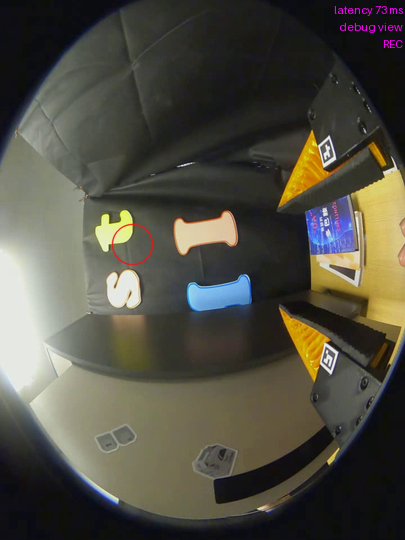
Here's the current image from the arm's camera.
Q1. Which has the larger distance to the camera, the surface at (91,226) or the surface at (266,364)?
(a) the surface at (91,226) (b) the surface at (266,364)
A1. (a) the surface at (91,226)

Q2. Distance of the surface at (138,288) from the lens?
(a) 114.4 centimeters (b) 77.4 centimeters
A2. (b) 77.4 centimeters

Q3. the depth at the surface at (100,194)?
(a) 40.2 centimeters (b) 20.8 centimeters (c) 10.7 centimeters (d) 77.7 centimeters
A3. (d) 77.7 centimeters

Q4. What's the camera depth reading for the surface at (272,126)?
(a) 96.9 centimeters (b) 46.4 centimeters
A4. (b) 46.4 centimeters

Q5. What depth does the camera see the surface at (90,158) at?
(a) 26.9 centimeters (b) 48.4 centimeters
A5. (b) 48.4 centimeters

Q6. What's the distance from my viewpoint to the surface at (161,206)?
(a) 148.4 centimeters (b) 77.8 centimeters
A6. (b) 77.8 centimeters

